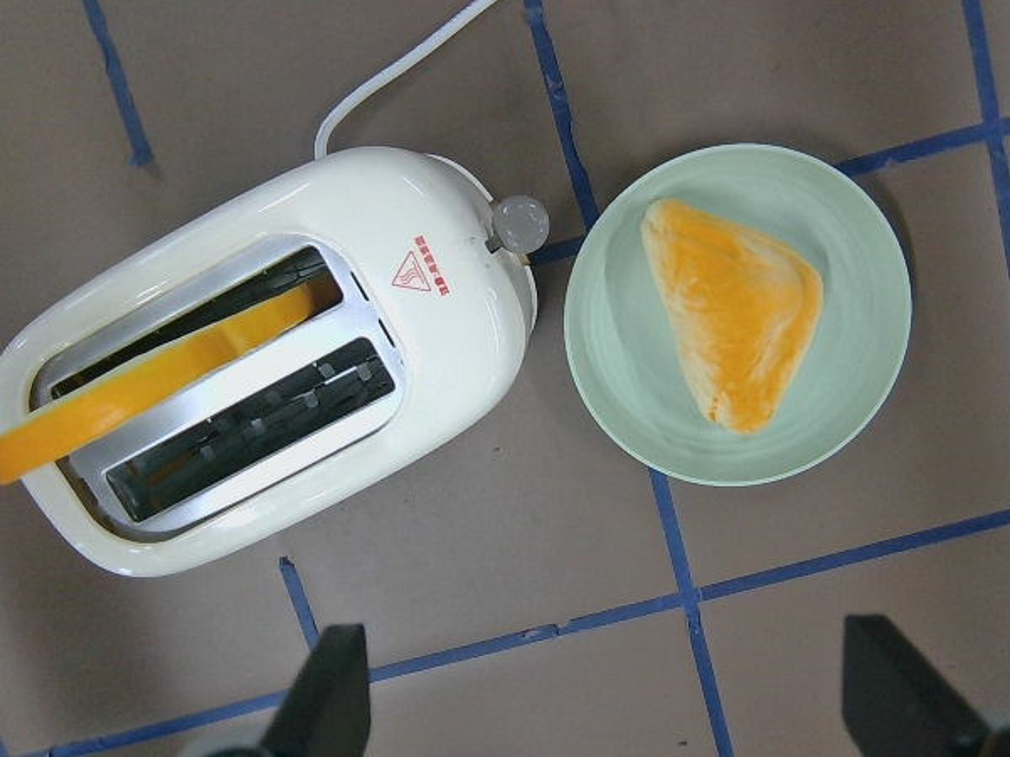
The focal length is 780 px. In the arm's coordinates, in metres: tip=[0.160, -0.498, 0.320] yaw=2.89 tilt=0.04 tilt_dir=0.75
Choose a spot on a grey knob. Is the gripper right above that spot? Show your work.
Grey knob: pixel (522, 219)
Spot straight below the gripper: (576, 387)
Gap right in the image ≈ -0.023 m
Gap up in the image ≈ 0.092 m
Image right, in the arm's axes = (cos(yaw), sin(yaw)) = (cos(2.89), sin(2.89)) = (-0.969, 0.249)
Image up, in the arm's axes = (-sin(yaw), cos(yaw)) = (-0.249, -0.969)
Move = gap right × image right + gap up × image up = -0.023 × (-0.969, 0.249) + 0.092 × (-0.249, -0.969) = (-0.001, -0.095) m
Target = tip + move = (0.160, -0.498) + (-0.001, -0.095) = (0.159, -0.593) m
Length of the move = √((-0.001)² + (-0.095)²) = 0.095 m
Lined up (within 0.02 m)? 0.095 ≥ 0.02, so no
